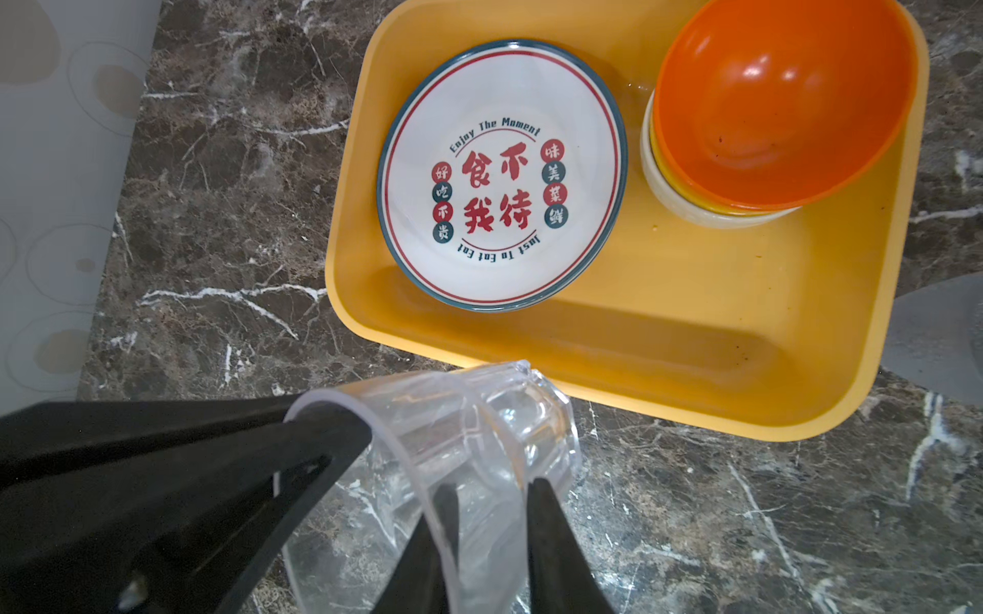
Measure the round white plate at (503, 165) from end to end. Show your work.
Real size ≈ 19.7 cm
Opposite edges: (458, 306), (546, 44)
Size in pixels = √((546 - 458)² + (306 - 44)²) = 276 px
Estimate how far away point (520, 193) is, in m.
0.275
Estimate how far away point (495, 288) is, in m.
0.266
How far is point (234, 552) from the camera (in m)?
0.100
